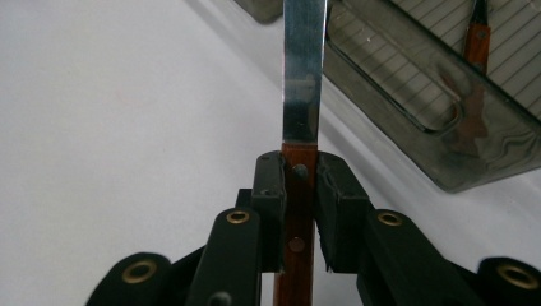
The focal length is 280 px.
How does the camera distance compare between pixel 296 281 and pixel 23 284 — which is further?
pixel 23 284

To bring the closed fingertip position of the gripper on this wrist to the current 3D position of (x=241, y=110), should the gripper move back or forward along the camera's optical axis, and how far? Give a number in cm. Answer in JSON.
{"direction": "forward", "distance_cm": 7.5}

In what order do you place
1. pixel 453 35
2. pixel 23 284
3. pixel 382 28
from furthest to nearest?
pixel 453 35
pixel 23 284
pixel 382 28

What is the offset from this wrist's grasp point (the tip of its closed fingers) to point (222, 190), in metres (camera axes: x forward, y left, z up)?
(0.057, 0.038, -0.016)

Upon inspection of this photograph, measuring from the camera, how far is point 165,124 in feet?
0.615

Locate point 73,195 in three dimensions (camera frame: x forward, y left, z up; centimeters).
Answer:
(17.4, 12.4, -2.7)

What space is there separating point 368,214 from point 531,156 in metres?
0.081

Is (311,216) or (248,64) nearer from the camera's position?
(311,216)

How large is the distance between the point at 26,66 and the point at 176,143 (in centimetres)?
14.3

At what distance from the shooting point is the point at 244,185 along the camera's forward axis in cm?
16.9

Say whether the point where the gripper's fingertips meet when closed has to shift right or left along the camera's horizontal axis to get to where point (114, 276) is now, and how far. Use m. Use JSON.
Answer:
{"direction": "left", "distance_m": 0.039}

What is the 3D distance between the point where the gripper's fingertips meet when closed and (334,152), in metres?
0.070

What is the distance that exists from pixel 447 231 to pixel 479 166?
0.159 feet

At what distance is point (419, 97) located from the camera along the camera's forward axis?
0.598ft

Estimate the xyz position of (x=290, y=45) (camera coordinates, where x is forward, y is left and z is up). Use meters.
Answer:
(0.078, -0.006, 0.030)

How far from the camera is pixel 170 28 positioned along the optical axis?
0.705ft

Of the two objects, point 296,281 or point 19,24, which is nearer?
point 296,281

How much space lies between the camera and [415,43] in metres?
0.112

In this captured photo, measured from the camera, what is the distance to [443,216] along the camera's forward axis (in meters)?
0.157

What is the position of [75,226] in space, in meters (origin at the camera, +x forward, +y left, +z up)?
(0.167, 0.118, -0.045)

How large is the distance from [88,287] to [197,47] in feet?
0.558

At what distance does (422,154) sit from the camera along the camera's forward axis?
0.509ft

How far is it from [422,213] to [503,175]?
0.159ft

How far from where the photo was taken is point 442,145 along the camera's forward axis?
5.38 inches

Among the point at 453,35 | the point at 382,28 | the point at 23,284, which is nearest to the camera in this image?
the point at 382,28

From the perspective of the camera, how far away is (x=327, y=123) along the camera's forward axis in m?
0.181

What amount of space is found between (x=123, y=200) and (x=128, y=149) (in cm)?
3.4
